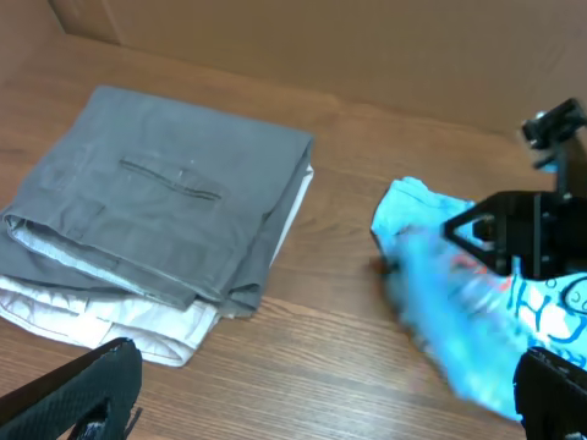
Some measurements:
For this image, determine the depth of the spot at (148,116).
Around 497 mm.

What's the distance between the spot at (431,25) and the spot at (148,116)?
Around 385 mm.

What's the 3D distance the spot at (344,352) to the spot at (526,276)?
Around 225 mm.

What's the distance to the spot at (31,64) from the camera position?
Around 664 mm.

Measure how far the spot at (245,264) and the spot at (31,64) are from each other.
Around 525 mm.

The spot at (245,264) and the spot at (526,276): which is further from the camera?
The spot at (245,264).

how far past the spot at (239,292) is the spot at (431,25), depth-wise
Around 101 mm.

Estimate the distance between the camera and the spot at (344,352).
Around 434 mm.

